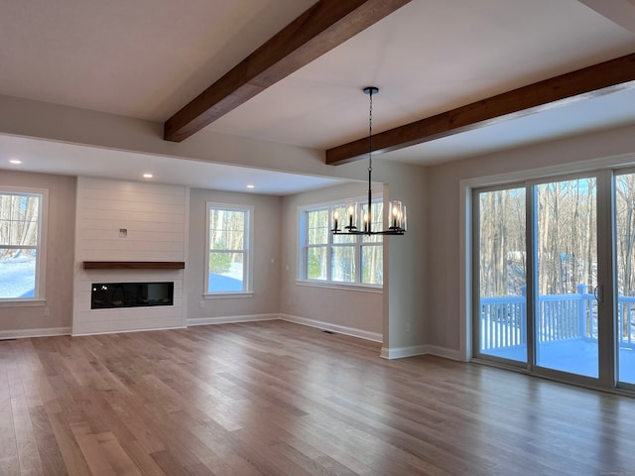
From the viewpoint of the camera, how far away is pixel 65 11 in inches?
98.9

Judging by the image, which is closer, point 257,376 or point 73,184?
point 257,376

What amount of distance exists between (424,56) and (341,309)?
216 inches

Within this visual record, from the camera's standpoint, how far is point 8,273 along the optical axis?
720cm

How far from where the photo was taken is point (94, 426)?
3453 mm

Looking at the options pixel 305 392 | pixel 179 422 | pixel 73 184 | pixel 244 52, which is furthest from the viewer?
pixel 73 184

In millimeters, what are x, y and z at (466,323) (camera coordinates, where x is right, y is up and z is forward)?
(1878, -1080, 5785)

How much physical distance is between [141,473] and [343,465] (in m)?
1.21

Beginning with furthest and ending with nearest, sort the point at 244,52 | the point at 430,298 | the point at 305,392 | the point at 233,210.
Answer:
the point at 233,210 > the point at 430,298 > the point at 305,392 > the point at 244,52

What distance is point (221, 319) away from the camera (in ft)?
29.0

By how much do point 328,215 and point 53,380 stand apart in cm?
511

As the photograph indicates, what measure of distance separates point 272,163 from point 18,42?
8.95 ft

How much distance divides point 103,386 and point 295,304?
4919 millimetres

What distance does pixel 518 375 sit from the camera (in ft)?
16.8

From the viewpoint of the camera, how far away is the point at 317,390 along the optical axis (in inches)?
176

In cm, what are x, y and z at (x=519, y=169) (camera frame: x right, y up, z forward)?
(231, 79, 526)

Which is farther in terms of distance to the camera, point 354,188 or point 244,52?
point 354,188

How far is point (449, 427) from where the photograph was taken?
11.5 ft

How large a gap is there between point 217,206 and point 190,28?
20.8 ft

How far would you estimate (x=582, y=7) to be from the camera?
2420mm

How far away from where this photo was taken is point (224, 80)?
11.0 feet

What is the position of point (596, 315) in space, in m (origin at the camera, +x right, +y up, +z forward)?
(2.81, -0.78, 4.63)

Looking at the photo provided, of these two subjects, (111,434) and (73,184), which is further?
(73,184)
